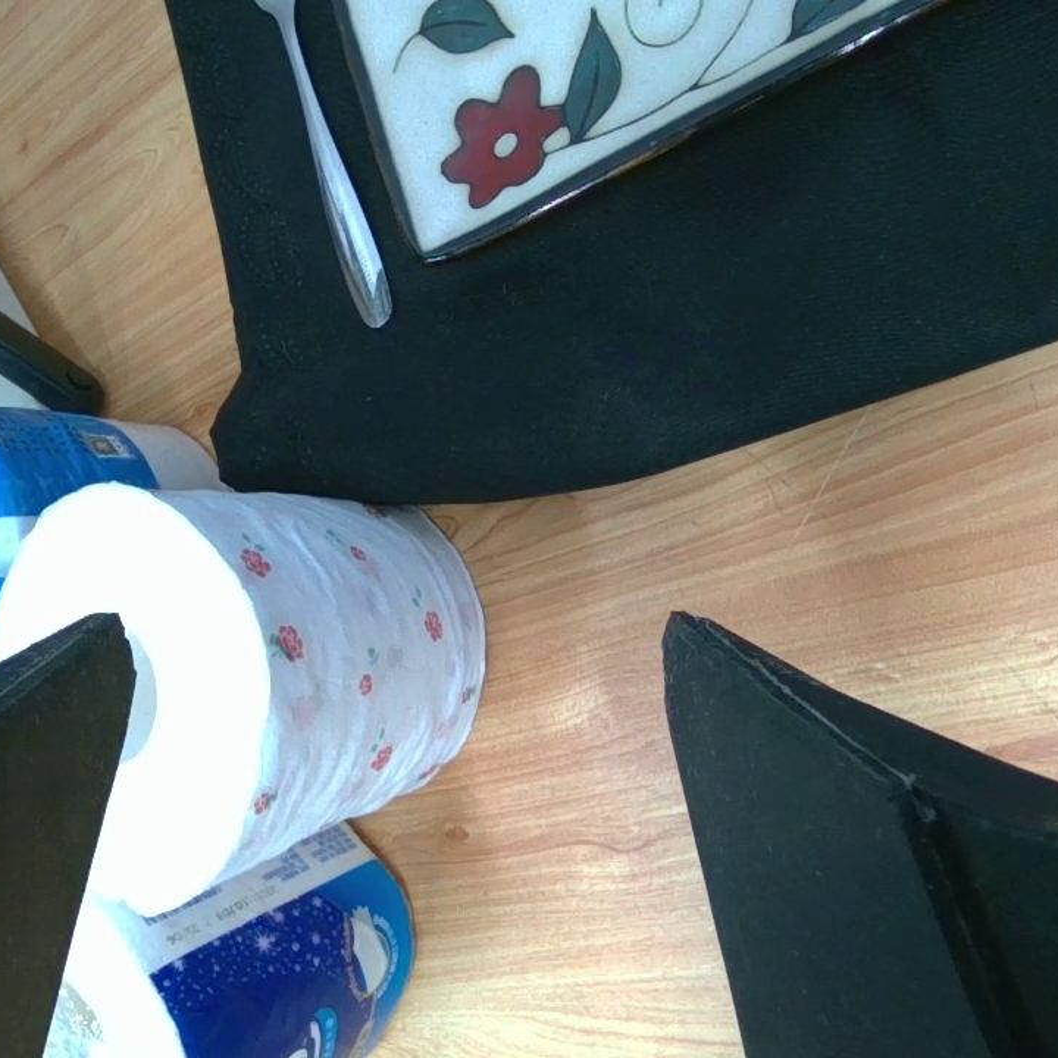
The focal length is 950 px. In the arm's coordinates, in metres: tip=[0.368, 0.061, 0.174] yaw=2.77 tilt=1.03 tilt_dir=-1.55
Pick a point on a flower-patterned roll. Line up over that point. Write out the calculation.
Flower-patterned roll: at (294, 600)
Spot straight below the gripper: (688, 597)
Gap right in the image ≈ -0.072 m
Gap up in the image ≈ 0.002 m
Image right, in the arm's axes = (cos(yaw), sin(yaw)) = (cos(2.77), sin(2.77)) = (-0.932, 0.363)
Image up, in the arm's axes = (-sin(yaw), cos(yaw)) = (-0.363, -0.932)
Move = gap right × image right + gap up × image up = -0.072 × (-0.932, 0.363) + 0.002 × (-0.363, -0.932) = (0.066, -0.028) m
Target = tip + move = (0.368, 0.061) + (0.066, -0.028) = (0.434, 0.033) m
Length of the move = √(0.066² + (-0.028)²) = 0.072 m
Lined up before the move (within 0.02 m)? 0.072 ≥ 0.02, so no
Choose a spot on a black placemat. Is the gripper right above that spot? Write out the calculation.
Black placemat: at (1051, 159)
Spot straight below the gripper: (688, 597)
Gap right in the image ≈ 0.093 m
Gap up in the image ≈ 0.103 m
Image right, in the arm's axes = (cos(yaw), sin(yaw)) = (cos(2.77), sin(2.77)) = (-0.932, 0.363)
Image up, in the arm's axes = (-sin(yaw), cos(yaw)) = (-0.363, -0.932)
Move = gap right × image right + gap up × image up = 0.093 × (-0.932, 0.363) + 0.103 × (-0.363, -0.932) = (-0.124, -0.062) m
Target = tip + move = (0.368, 0.061) + (-0.124, -0.062) = (0.244, -0.001) m
Length of the move = √((-0.124)² + (-0.062)²) = 0.139 m
Lined up (within 0.02 m)? 0.139 ≥ 0.02, so no
